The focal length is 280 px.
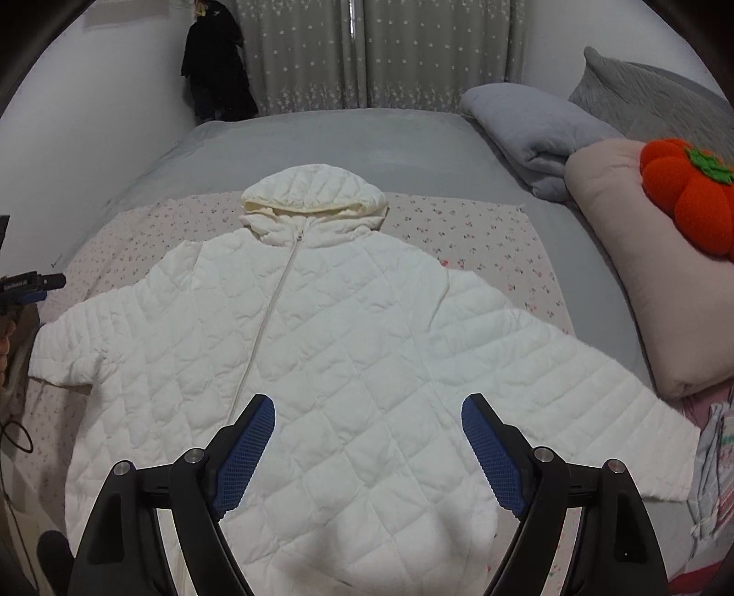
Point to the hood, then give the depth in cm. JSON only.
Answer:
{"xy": [317, 193], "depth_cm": 45.4}

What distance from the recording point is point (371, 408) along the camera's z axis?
241mm

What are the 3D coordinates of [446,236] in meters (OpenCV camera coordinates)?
(0.125, -0.138, 0.428)

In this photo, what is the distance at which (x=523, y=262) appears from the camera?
39.0 centimetres

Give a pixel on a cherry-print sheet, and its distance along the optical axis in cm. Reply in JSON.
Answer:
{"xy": [482, 229], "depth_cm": 44.1}

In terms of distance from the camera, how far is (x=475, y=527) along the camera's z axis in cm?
18.7

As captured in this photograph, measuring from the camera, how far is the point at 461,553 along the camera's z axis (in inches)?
6.83

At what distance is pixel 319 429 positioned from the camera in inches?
9.15

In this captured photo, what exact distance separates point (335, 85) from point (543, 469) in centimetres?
245.7

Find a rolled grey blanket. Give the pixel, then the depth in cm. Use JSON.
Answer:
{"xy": [528, 133], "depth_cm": 48.6}

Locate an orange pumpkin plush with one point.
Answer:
(688,197)

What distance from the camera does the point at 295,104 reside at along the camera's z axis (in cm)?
173.1

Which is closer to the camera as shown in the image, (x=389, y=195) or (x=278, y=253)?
(x=278, y=253)

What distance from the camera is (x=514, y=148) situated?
1.733 ft

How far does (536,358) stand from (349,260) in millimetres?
265

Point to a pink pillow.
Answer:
[652, 284]

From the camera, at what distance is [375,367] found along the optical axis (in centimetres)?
26.5

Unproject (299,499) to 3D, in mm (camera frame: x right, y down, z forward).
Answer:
(-57, 145, 196)

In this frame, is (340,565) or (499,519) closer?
(340,565)

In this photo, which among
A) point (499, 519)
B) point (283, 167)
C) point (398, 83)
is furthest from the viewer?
point (398, 83)

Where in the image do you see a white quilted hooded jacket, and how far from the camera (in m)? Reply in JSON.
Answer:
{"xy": [349, 339], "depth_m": 0.285}

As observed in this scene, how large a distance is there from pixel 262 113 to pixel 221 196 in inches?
78.22

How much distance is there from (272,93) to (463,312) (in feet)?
7.936
